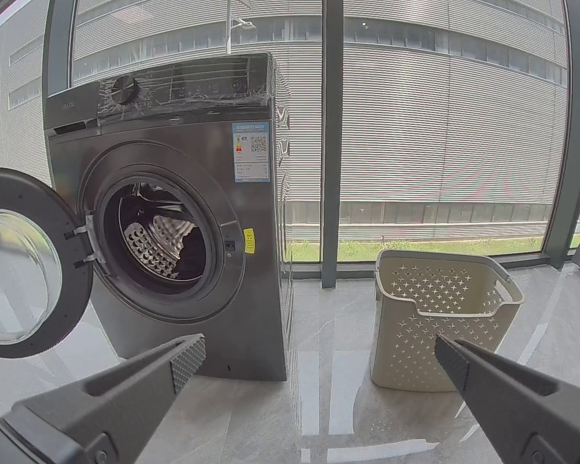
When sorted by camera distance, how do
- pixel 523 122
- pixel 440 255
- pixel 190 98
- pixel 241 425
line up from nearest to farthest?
pixel 190 98 → pixel 241 425 → pixel 440 255 → pixel 523 122

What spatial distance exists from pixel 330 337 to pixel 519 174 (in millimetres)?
1248

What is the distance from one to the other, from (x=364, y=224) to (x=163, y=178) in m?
0.90

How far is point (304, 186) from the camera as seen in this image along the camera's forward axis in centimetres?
105.5

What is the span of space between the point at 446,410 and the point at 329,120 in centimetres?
102.2

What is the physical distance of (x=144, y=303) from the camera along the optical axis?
0.61 meters

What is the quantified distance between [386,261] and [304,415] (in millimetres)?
499

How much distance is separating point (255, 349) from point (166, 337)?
260 mm

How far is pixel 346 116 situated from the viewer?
0.92m

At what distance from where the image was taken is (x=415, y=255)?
0.70 meters

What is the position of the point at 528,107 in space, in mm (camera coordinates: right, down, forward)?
(1190, -610, 806)

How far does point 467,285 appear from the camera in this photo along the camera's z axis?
665 mm

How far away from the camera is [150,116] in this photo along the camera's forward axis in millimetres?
411

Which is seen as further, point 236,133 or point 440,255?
point 440,255

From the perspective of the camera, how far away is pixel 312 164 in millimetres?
1014

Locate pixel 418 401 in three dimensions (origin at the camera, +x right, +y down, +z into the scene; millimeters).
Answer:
(352, 491, 573)

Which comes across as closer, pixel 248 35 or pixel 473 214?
pixel 248 35

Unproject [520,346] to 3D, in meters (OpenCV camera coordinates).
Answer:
(0.835, 0.448, 0.643)

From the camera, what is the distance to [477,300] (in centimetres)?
64.8

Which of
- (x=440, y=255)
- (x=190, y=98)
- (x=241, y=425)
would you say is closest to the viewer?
(x=190, y=98)

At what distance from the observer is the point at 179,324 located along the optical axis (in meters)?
0.61

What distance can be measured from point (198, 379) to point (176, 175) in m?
0.61

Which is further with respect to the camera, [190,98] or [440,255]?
[440,255]
